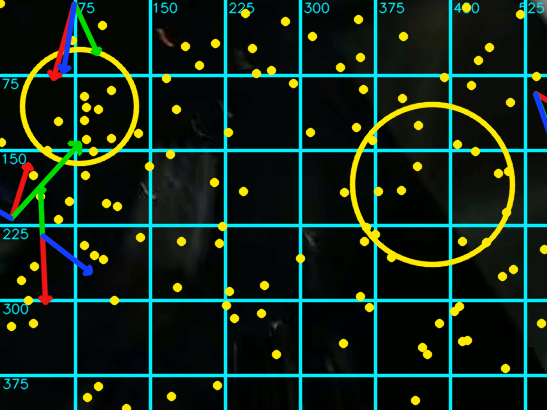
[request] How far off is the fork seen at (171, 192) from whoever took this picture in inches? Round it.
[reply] 7 inches
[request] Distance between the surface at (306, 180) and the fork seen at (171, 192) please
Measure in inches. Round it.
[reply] 2 inches
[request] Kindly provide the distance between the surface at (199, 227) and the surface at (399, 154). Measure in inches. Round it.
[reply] 3 inches
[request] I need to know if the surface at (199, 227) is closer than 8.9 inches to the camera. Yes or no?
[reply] Yes
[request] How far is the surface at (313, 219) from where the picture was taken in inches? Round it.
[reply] 7 inches
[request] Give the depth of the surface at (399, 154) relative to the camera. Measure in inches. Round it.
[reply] 7 inches
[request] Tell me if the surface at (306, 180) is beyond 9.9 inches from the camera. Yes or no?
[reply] No
